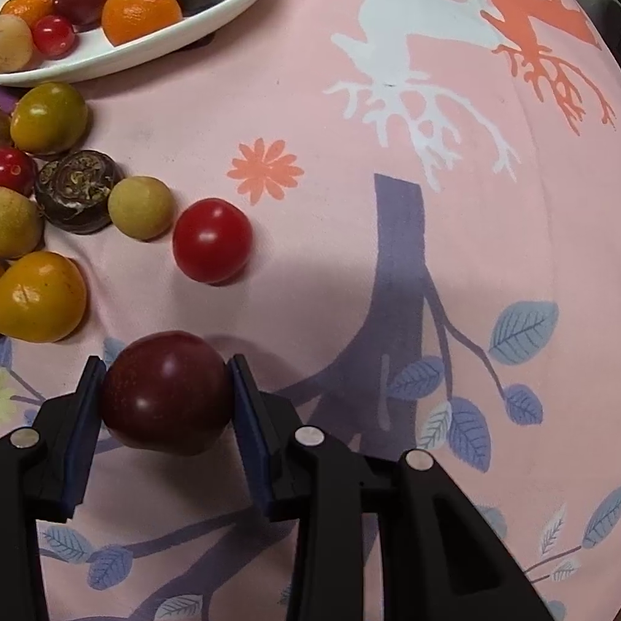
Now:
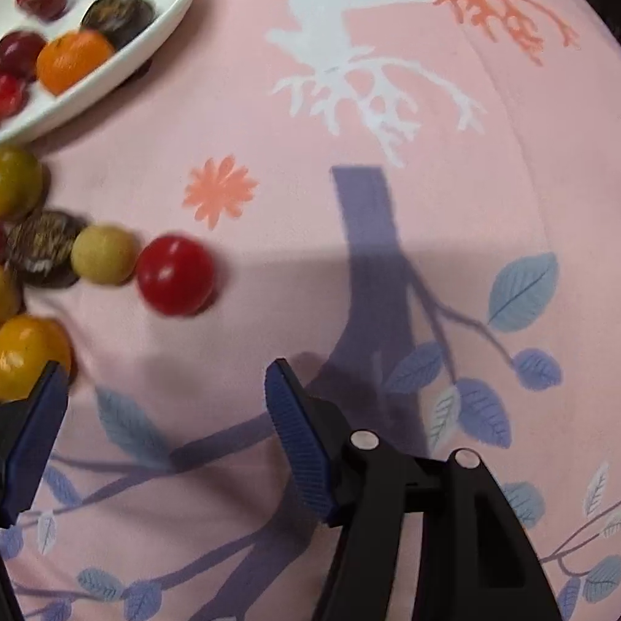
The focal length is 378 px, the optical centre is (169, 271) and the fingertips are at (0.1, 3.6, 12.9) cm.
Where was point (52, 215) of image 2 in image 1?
[93, 157]
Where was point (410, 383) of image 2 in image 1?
[411, 391]
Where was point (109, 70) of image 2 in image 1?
[175, 32]
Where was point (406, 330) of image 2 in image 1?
[416, 340]
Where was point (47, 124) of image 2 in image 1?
[101, 69]
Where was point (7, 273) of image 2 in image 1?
[33, 207]
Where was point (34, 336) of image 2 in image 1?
[54, 274]
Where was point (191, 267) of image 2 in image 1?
[231, 235]
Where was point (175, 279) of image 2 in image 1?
[214, 244]
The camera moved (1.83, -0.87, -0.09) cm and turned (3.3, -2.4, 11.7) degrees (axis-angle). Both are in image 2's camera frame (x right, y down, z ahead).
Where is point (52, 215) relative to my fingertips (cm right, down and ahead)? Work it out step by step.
In image 1: (93, 157)
Lens distortion: small
Without the rotation = (93, 157) rotated by (-3.3, 2.4, -11.7) degrees = (91, 197)
Disparity in x = 91 - 52 = 39 px
Pixels from centre = 91 - 169 = -78 px
Depth = (focal length × move right - pixels from centre × move ahead) / disparity = (378 × 1.83 - (-78) × (-0.09)) / 39 = (691.74 - 7.02) / 39 = 684.72 / 39 = 17.6 cm
Right of the camera ≈ -5.7 cm
Down from the camera ≈ -2.7 cm
Offset = (right, down, depth) - fingertips = (-5.7, -2.7, 17.6) - (0.1, 3.6, 12.9) = (-5.8, -6.3, 4.7) cm
Between the fingers? no
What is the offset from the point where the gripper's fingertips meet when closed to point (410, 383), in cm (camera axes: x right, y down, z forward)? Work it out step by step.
In image 1: (411, 391)
Lens distortion: too large to triangulate
Depth ≈ 11.4 cm
Right of the camera ≈ 8.9 cm
Down from the camera ≈ 4.1 cm
Offset = (right, down, depth) - fingertips = (8.9, 4.1, 11.4) - (0.1, 3.6, 12.9) = (8.8, 0.5, -1.5) cm
Between the fingers? no
